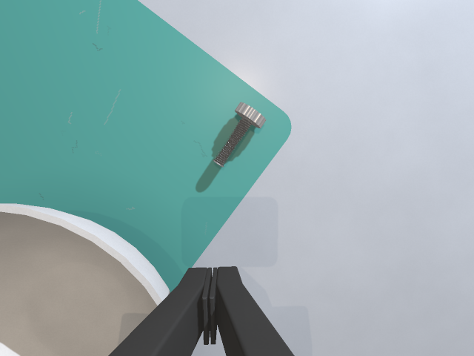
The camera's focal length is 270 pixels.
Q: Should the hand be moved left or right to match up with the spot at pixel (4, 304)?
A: left
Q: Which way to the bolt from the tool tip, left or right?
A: right
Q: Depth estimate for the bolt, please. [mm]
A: 164 mm
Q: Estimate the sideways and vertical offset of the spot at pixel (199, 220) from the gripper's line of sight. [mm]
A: 12 mm left; 19 mm up
